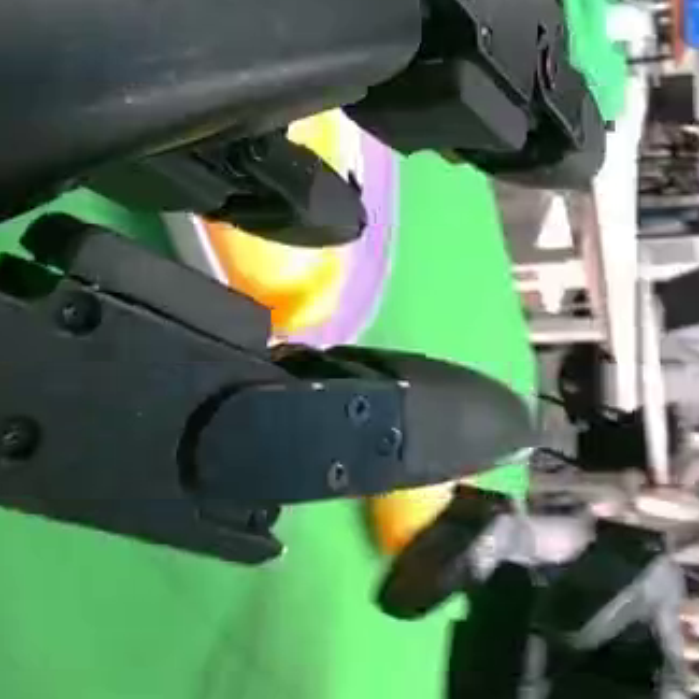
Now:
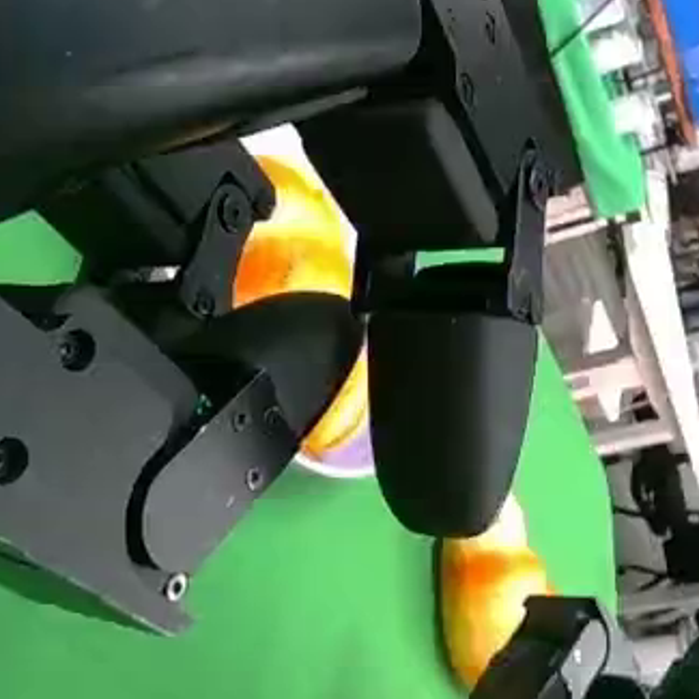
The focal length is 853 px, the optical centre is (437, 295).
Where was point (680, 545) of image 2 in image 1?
[593, 437]
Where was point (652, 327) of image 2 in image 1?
[605, 234]
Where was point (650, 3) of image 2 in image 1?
out of view
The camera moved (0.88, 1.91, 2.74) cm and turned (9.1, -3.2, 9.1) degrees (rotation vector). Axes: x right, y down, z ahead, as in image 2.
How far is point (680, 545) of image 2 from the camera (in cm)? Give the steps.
In image 1: (593, 437)
Lens distortion: small
Without the rotation = (593, 437) rotated by (-9.1, 3.2, -9.1) degrees = (682, 551)
Parallax in y = 551 - 545 = 6 px, too small to triangulate
Estimated depth ~ 323.2 cm
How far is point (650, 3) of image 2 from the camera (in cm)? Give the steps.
In image 1: out of view, so can't triangulate
Estimated depth ~ 113.7 cm
